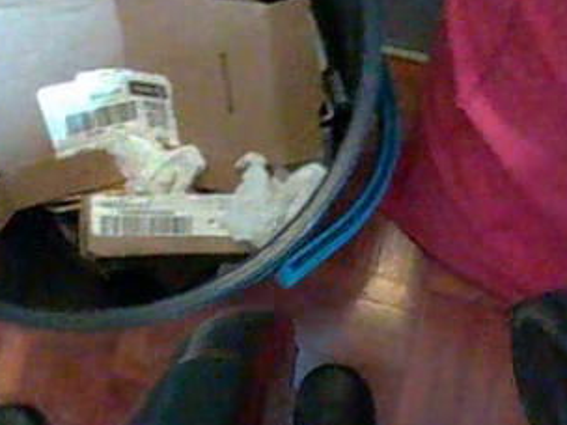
For this photo, is the spot at pixel (511,77) or the spot at pixel (405,319) closer to the camera? Tell me briefly.
The nearer one is the spot at pixel (511,77).
For this photo, is the spot at pixel (172,40) or the spot at pixel (58,314) closer to the camera? Tell me briefly.
The nearer one is the spot at pixel (58,314).
For this photo, is the spot at pixel (398,362) or the spot at pixel (364,133) closer to the camera? Tell me briefly.
The nearer one is the spot at pixel (364,133).
Camera distance of the spot at pixel (144,196)? Tell me briefly.
48.6 cm or so.
how far away is the spot at pixel (405,319) from the spot at pixel (144,196)
Tell me briefly.
About 25.8 cm apart.
